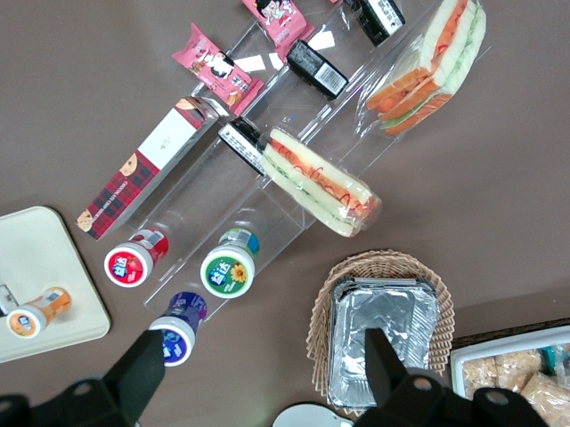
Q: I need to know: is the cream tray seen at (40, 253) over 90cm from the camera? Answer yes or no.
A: No.
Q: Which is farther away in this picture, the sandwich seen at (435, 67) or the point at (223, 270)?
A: point at (223, 270)
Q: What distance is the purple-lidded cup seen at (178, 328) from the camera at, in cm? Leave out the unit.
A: 39.3
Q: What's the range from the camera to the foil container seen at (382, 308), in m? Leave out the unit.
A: 0.547
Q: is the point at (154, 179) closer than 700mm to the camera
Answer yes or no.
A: Yes.
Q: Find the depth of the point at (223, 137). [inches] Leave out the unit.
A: 16.3
